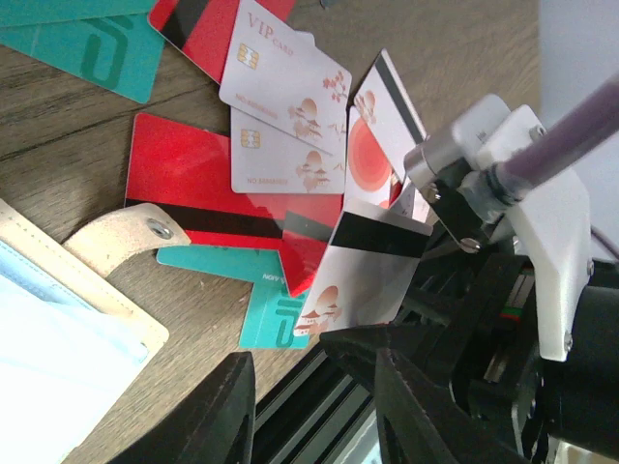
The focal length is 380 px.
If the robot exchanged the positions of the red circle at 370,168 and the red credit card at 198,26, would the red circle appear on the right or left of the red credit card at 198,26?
left

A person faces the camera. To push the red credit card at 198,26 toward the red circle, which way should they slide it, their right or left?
left

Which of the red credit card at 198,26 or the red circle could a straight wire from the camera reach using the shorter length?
the red credit card

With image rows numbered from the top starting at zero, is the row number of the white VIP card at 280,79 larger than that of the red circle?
no

